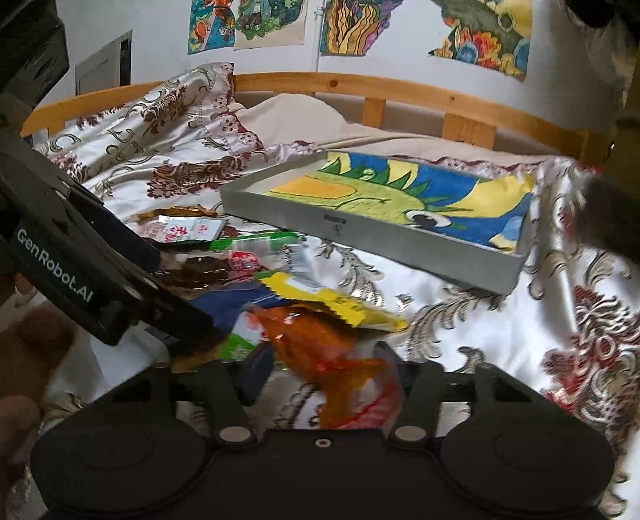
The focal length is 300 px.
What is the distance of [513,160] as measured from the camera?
0.45 metres

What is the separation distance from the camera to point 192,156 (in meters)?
0.48

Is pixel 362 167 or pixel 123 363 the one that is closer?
pixel 123 363

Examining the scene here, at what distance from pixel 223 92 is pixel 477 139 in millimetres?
642

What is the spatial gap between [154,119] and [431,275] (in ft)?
1.96

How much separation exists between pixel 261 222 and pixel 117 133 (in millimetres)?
381

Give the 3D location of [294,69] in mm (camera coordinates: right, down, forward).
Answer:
(-83, -584, 694)

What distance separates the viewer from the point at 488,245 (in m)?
0.27

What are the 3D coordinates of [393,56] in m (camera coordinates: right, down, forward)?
(0.171, -0.540, 0.575)

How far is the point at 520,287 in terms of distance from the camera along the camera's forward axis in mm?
242

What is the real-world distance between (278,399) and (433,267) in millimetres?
161

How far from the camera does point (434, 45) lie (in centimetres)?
51.7

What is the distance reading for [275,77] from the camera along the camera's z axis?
673 mm

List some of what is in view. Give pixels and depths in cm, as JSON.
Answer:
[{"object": "orange snack packet", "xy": [320, 348], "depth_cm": 13.1}, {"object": "tray", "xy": [360, 232], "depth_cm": 26.2}, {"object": "wooden bed rail", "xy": [360, 86], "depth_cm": 59.8}]

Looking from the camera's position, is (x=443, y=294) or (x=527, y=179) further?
(x=527, y=179)

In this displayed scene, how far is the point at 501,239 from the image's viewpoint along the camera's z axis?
0.27m

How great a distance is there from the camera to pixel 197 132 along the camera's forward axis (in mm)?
548

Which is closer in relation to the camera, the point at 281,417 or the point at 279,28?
the point at 281,417
